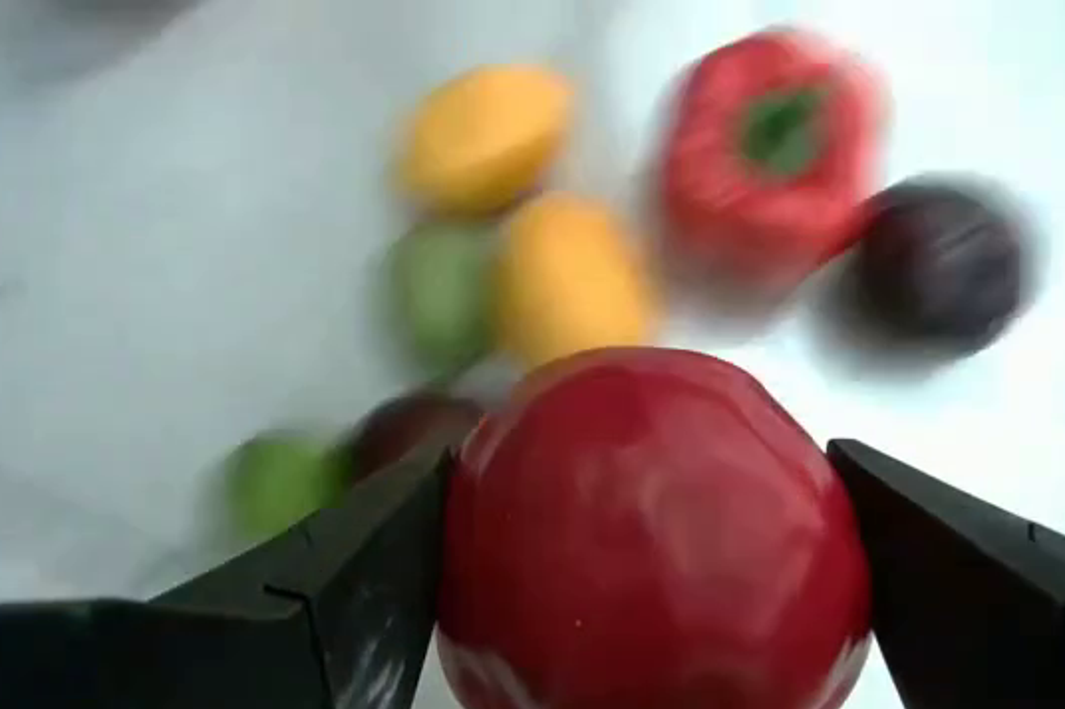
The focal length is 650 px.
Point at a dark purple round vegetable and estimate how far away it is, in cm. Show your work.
Pixel: (942, 279)
Opposite edges: (930, 339), (957, 182)
Apparent size = √((957 − 930)² + (339 − 182)²) = 159 px
True size ≈ 5.3 cm
Distance from the camera = focal length × true size ÷ apparent size = 650 × 5.3 ÷ 159 = 21.7 cm
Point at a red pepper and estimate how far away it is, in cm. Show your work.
Pixel: (769, 147)
Opposite edges: (673, 127), (871, 184)
Apparent size = √((871 − 673)² + (184 − 127)²) = 206 px
True size ≈ 6.4 cm
Distance from the camera = focal length × true size ÷ apparent size = 650 × 6.4 ÷ 206 = 20.2 cm
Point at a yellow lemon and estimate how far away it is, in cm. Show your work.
Pixel: (487, 126)
Opposite edges: (406, 139), (561, 139)
Apparent size = 561 − 406 = 155 px
True size ≈ 5.6 cm
Distance from the camera = focal length × true size ÷ apparent size = 650 × 5.6 ÷ 155 = 23.5 cm
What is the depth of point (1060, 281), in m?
0.252
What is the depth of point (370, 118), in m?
0.282
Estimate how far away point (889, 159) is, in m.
0.266
